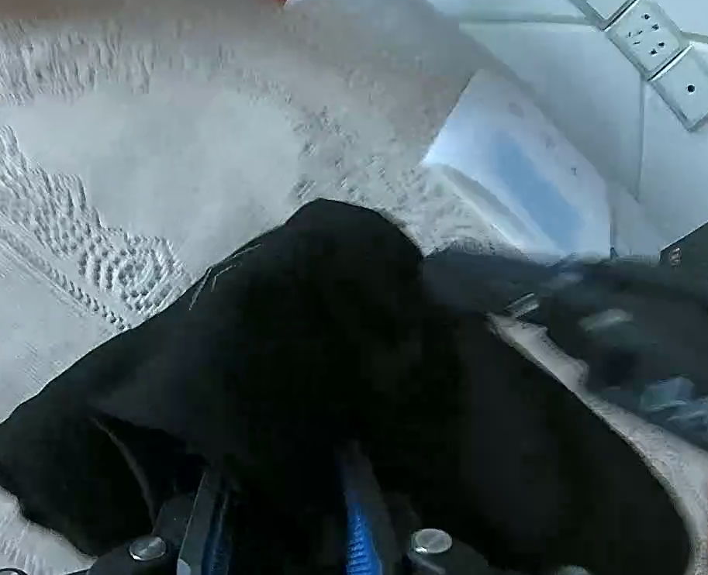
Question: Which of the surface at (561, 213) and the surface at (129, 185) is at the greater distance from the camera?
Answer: surface at (561, 213)

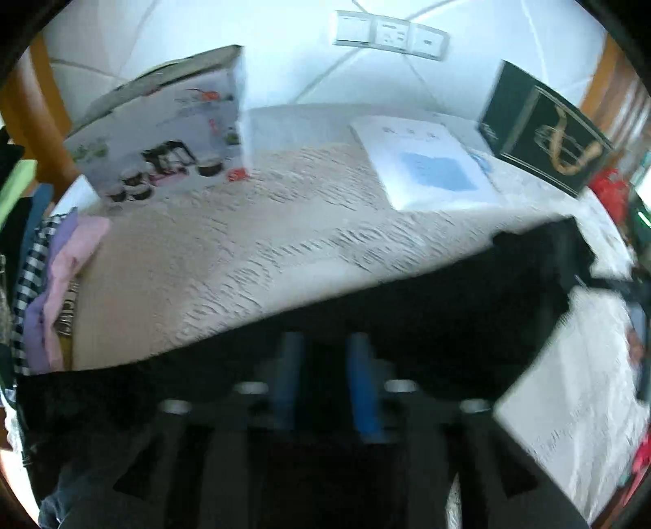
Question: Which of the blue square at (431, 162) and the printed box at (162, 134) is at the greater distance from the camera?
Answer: blue square

